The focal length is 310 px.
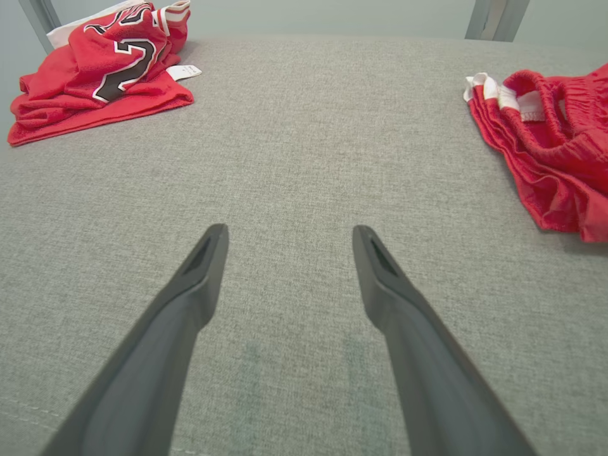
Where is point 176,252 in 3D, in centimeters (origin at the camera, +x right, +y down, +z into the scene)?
(-7.5, 1.4, 17.6)

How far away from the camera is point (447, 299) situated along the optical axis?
15.9 centimetres

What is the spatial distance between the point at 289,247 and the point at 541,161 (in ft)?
0.49

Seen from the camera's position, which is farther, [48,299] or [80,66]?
[80,66]

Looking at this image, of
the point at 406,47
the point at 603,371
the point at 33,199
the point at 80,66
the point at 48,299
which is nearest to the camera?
the point at 603,371

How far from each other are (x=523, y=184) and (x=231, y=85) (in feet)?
0.82

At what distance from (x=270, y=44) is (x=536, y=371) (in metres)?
0.39

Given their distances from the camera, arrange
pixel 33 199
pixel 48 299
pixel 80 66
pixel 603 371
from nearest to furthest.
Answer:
1. pixel 603 371
2. pixel 48 299
3. pixel 33 199
4. pixel 80 66

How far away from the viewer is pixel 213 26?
0.67m

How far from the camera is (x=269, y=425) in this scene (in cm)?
13.5

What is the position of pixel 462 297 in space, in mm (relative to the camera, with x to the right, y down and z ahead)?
(78, 34, 159)

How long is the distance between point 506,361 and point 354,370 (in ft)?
0.23

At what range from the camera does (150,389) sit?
0.189 feet

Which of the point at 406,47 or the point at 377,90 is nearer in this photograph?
the point at 377,90

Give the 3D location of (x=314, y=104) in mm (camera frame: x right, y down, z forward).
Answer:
(9, -104, 260)

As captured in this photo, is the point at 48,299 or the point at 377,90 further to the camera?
the point at 377,90

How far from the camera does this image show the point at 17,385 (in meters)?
0.14

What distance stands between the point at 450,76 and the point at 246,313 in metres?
0.28

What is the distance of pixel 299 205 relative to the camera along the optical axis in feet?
0.63

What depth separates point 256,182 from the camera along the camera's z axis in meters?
0.20

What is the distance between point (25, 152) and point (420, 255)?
32.2 cm

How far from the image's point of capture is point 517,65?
1.004 feet

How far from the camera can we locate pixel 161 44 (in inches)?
11.77
